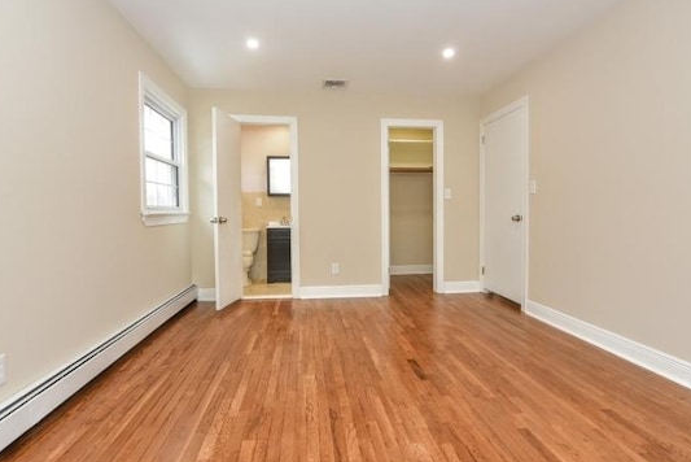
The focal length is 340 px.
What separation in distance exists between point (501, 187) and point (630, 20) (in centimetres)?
175

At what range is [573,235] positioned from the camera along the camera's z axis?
8.84 ft

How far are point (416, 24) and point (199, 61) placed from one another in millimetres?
1911

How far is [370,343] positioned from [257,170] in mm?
3314

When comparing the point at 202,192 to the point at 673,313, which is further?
the point at 202,192

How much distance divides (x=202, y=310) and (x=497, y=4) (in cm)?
354

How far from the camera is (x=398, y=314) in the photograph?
3.25 meters

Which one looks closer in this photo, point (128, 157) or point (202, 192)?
point (128, 157)

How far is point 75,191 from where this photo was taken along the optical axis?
187 cm

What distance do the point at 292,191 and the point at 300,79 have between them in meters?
1.16

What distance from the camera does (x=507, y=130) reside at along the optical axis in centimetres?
353

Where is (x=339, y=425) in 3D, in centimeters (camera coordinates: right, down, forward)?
(-3, 86, 155)

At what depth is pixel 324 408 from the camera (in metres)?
1.69

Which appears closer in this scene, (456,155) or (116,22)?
(116,22)

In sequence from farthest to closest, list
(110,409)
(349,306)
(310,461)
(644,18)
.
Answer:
(349,306) > (644,18) > (110,409) > (310,461)

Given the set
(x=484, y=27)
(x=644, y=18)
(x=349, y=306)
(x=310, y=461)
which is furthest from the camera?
(x=349, y=306)

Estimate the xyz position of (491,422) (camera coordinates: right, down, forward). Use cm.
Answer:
(66, 86, 157)

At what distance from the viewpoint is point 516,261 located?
11.3 ft

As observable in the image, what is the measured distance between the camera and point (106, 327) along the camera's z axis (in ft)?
7.14

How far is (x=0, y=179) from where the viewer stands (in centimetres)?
139

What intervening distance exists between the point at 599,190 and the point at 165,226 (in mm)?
3501

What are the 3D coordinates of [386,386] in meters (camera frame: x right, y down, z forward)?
(0.23, 0.84, 1.89)

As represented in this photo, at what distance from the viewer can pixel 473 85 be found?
3.67 metres
